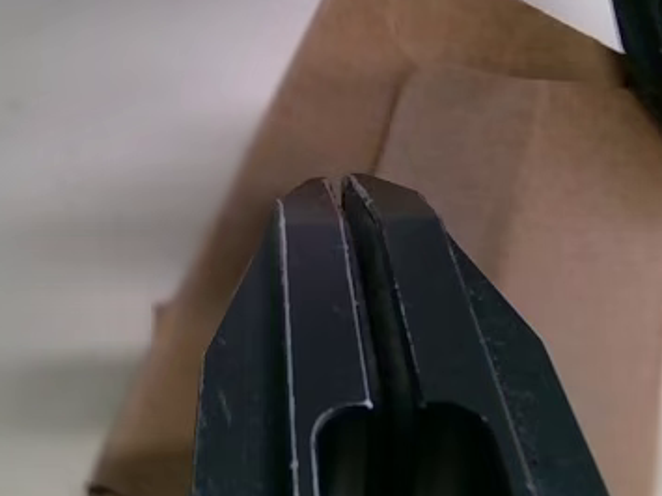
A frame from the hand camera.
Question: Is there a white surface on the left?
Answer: Yes, there is.

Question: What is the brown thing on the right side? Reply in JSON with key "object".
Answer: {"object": "brown cardboard or paper"}

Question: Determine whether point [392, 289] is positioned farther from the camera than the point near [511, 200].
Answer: no

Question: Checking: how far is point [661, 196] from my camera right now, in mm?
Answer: ~116 millimetres

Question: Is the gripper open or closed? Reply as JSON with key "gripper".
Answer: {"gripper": "closed"}

